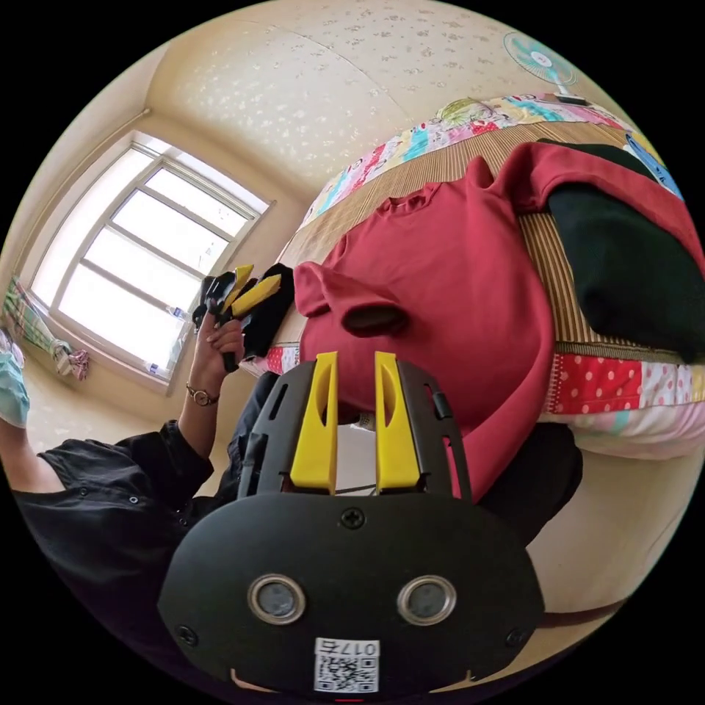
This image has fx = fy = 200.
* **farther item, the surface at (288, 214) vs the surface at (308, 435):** The surface at (288, 214).
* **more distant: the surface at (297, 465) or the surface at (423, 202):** The surface at (423, 202).
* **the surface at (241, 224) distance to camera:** 66.8 inches.
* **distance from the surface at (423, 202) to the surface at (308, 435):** 23.1 inches.
